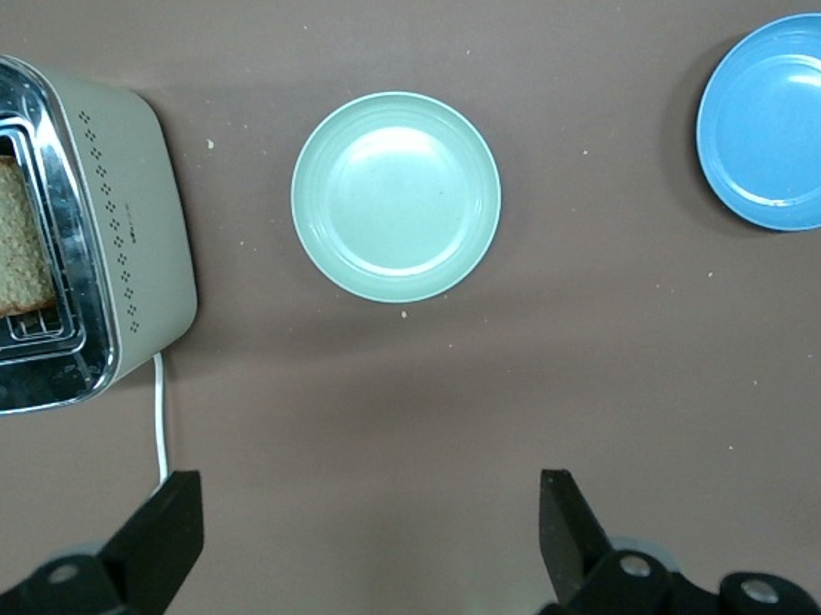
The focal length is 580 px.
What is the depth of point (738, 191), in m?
0.551
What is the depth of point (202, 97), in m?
0.552
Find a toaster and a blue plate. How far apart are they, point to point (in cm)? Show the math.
Toaster: at (83, 140), depth ~ 40.4 cm
Blue plate: at (787, 114), depth ~ 54.0 cm
Offset across the image ~ 59.3 cm
Depth offset = 54.0 - 40.4 = 13.6 cm
Straight-line distance = sqrt(offset across the image**2 + depth offset**2) = sqrt(59.3**2 + 13.6**2) = 60.8 cm
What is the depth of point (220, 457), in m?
0.613
